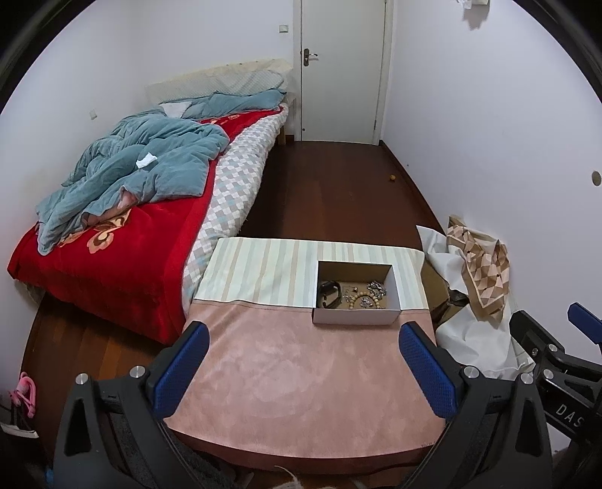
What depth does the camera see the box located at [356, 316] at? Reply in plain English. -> 44.7cm or so.
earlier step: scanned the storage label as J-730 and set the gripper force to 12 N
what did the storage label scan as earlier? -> the storage label scanned as J-730.
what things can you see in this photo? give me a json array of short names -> ["bed", "duvet", "red blanket", "pillow", "door", "table", "tablecloth", "open box", "jewelry", "bags", "gripper arms"]
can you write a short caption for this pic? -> open box of jewelry on a bedroom table
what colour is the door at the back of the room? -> the door is white.
